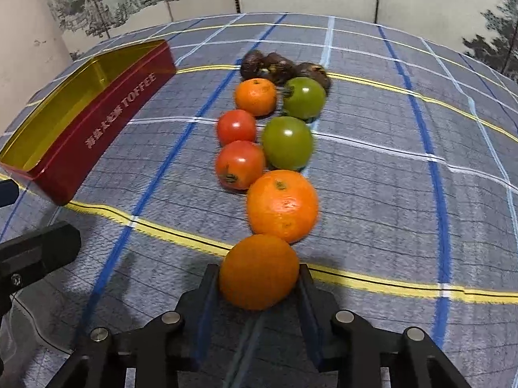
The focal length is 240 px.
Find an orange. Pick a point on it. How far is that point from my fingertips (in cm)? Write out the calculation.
Where the fingertips would meet: at (257, 275), depth ≈ 12.9 cm
Orange: at (261, 267), depth ≈ 9.9 cm
Ahead = object depth − fingertip depth = 9.9 − 12.9 = -3.0 cm
Right of the fingertips ≈ 0.1 cm
Down from the fingertips ≈ -1.2 cm
Total distance = √(ahead² + right² + down²) = √((-3.0)² + 0.1² + (-1.2)²) = 3.2 cm
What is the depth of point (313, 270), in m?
0.13
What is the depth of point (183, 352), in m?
0.06
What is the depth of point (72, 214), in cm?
16.9
